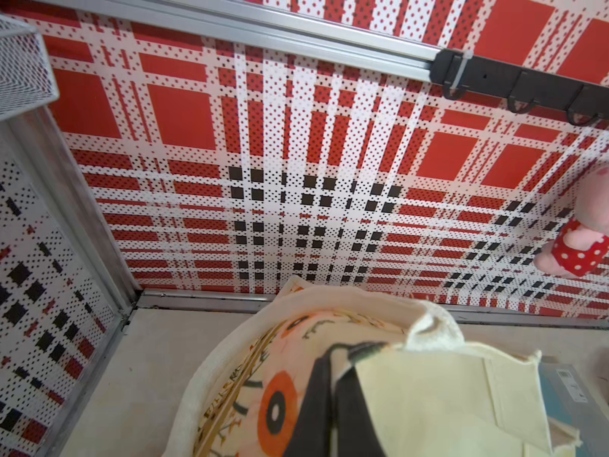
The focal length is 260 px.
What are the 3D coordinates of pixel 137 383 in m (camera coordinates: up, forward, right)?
(-0.226, 0.431, -0.257)

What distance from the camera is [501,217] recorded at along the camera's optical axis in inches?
17.47

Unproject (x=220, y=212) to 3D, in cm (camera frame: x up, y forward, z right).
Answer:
(2.5, 44.1, -13.6)

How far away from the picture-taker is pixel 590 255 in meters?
0.35

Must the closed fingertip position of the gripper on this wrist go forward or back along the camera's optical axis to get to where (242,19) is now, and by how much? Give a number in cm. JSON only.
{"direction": "forward", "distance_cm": 16.0}

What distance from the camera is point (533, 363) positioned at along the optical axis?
13.7 centimetres

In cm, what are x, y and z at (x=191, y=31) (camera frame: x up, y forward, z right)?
(17.9, 25.9, -10.8)

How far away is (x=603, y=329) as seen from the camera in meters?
0.59

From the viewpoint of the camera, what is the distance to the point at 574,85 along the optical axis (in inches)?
10.13

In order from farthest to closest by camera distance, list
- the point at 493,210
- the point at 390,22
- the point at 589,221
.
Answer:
the point at 493,210
the point at 589,221
the point at 390,22

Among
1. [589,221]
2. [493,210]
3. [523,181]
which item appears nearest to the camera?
[589,221]

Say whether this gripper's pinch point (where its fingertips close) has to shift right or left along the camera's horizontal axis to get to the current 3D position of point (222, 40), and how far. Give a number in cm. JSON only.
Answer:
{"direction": "left", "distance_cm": 9.6}

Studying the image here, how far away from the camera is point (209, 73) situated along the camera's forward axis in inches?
11.92

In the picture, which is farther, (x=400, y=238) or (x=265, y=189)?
(x=400, y=238)

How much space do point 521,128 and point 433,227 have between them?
195 mm

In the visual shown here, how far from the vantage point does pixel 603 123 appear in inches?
12.56

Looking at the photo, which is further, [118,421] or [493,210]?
[493,210]

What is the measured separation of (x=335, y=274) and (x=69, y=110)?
469mm

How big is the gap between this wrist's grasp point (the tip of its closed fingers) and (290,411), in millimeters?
18

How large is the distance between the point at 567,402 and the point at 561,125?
473 millimetres

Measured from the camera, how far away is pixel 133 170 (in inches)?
15.23

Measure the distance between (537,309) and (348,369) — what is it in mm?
811

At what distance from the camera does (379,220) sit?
1.492 ft

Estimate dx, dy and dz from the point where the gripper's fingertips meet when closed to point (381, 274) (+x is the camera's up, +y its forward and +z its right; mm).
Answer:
(-47, 465, 164)

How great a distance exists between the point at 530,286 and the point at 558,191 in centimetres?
29.6

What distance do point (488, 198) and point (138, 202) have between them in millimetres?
574
